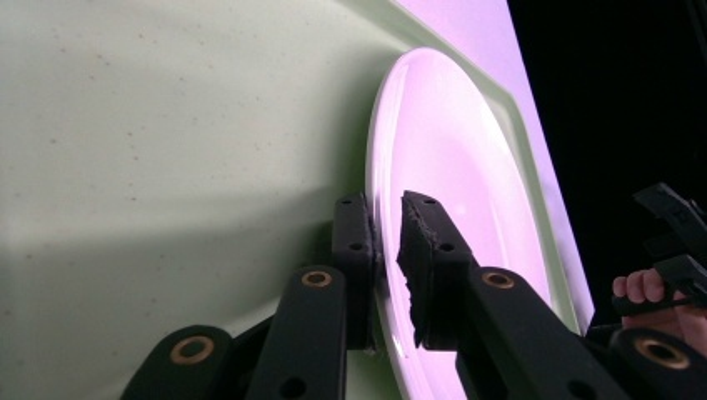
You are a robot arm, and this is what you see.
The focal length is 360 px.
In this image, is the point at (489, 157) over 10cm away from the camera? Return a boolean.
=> True
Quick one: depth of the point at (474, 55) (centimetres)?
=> 33.4
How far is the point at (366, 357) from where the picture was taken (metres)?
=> 0.117
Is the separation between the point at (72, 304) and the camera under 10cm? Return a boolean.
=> True
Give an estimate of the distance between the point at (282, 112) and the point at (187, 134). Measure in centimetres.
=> 3.4
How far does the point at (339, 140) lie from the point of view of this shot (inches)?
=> 5.3
